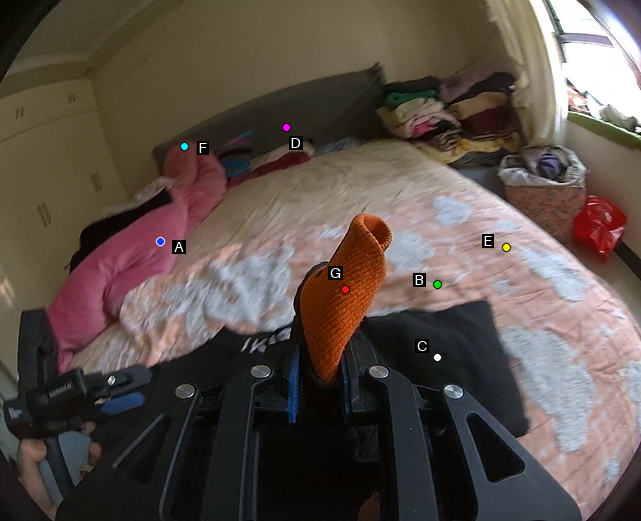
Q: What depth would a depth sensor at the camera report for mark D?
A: 66.0 in
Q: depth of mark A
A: 25.6 in
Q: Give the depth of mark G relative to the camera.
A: 3.4 in
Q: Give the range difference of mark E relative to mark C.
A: 4.7 in
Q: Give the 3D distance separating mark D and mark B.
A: 70.0 in
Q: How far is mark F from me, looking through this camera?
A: 60.3 in
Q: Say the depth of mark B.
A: 12.6 in
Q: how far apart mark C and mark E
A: 10.5 in
